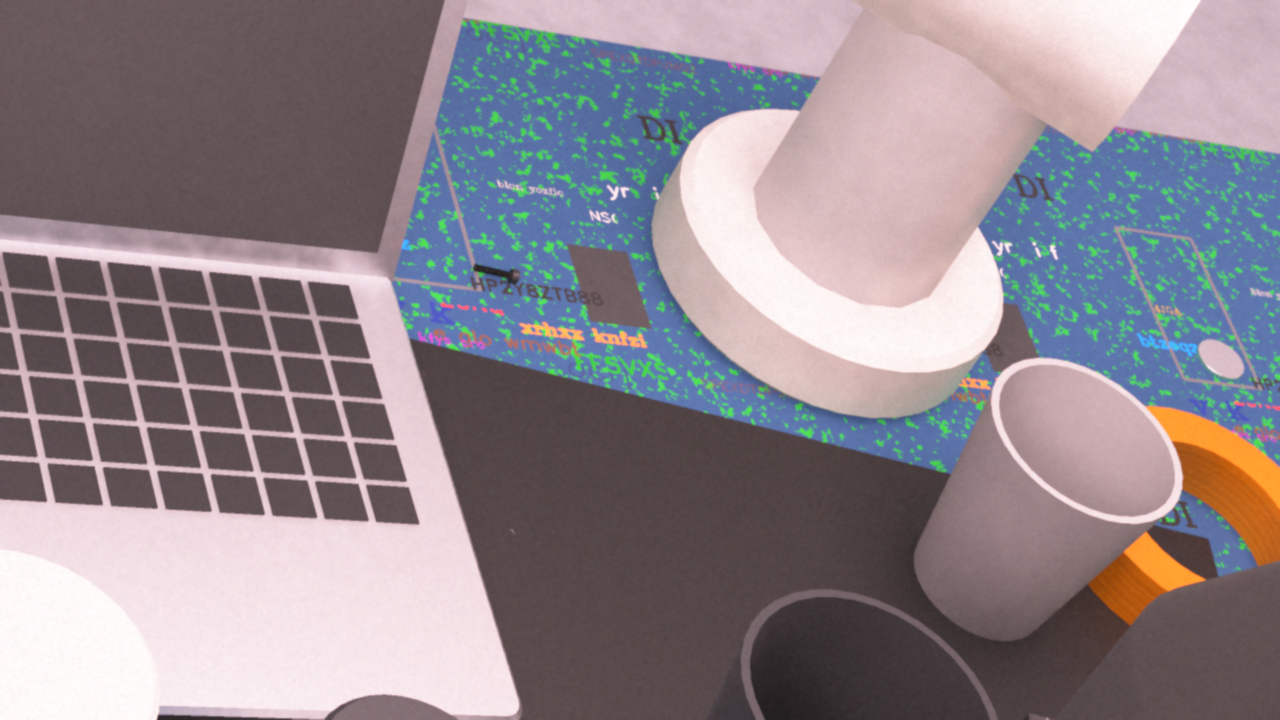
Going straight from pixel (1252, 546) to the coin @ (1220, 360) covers 11 centimeters.
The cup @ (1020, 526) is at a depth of 122 centimeters.
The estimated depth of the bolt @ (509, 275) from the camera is 129 centimeters.
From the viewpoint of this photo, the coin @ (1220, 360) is 145 centimeters away.
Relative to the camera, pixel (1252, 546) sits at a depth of 137 centimeters.
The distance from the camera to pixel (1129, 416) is 126 centimeters.
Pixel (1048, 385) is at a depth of 126 centimeters.
